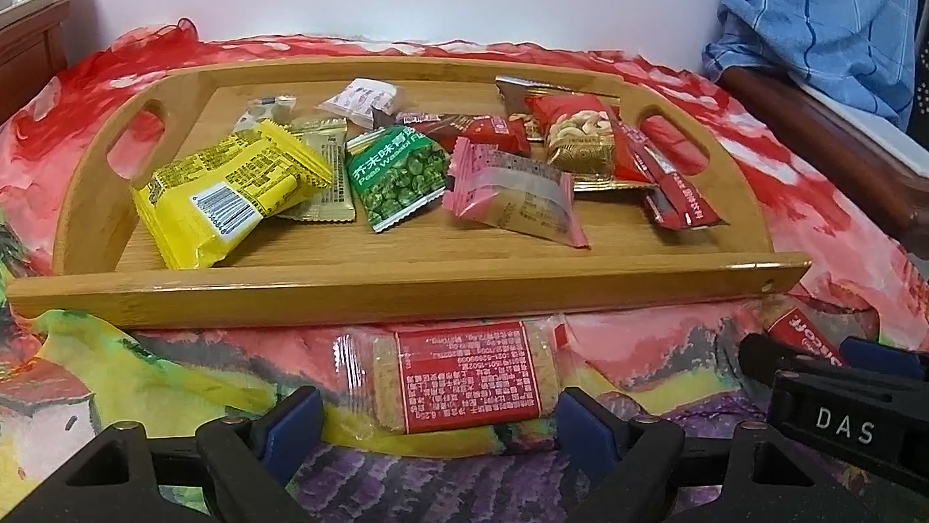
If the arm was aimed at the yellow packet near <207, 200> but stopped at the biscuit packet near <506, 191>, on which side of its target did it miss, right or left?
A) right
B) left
A
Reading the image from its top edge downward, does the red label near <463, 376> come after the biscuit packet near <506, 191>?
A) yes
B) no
A
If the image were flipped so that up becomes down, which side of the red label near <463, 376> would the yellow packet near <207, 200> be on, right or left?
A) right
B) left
B
